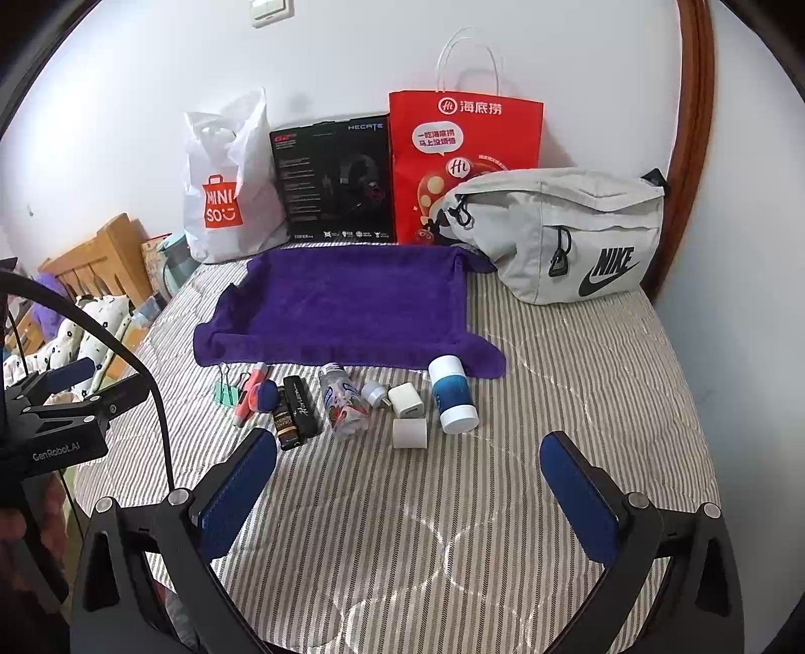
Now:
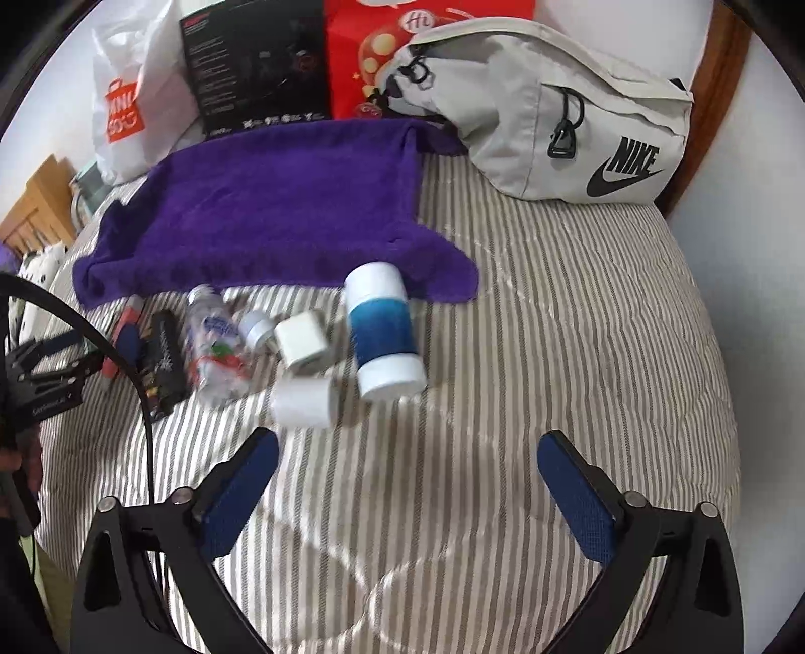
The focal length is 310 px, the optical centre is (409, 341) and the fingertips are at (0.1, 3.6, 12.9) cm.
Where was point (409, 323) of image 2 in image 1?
[468, 389]
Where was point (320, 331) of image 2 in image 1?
[417, 394]
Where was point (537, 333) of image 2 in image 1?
[542, 393]
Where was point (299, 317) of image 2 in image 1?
[403, 385]
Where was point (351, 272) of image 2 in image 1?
[432, 361]
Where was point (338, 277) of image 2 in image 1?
[422, 363]
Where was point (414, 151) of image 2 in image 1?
[461, 276]
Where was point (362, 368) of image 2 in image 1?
[442, 414]
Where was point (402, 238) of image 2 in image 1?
[459, 341]
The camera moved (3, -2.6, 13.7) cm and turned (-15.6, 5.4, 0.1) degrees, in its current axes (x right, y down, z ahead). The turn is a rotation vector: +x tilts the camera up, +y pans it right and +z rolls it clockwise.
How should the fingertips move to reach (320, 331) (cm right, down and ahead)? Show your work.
In image 1: (417, 394)
Lens distortion: small
Without the rotation = (417, 394) rotated by (15.6, -5.4, -0.1) degrees = (388, 309)
Shift in x = 388 - 320 = 68 px
Pixels from centre = 388 - 409 = -21 px
Depth = (focal length * move right - pixels from centre * move ahead) / shift = (310 * 3 - (-21) * 13.7) / 68 = (930 - (-287.7)) / 68 = 1217.7 / 68 = 17.9 cm
Right of the camera = (x - centre x) * depth / focal length = (320 - 409) * 17.9 / 310 = -5.1 cm
Down from the camera = (y - centre y) * depth / focal length = (331 - 341) * 17.9 / 310 = -0.6 cm
From the fingertips = (right, down, depth) - fingertips = (-5.1, -0.6, 17.9) - (0.1, 3.6, 12.9) = (-5.2, -4.2, 5.0) cm
Between the fingers? no
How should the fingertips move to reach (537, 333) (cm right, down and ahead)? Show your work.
In image 1: (542, 393)
Lens distortion: too large to triangulate
Depth: about 20.2 cm
Right of the camera: about 8.9 cm
Down from the camera: about -0.6 cm
From the fingertips = (right, down, depth) - fingertips = (8.9, -0.6, 20.2) - (0.1, 3.6, 12.9) = (8.8, -4.2, 7.3) cm
Between the fingers? no
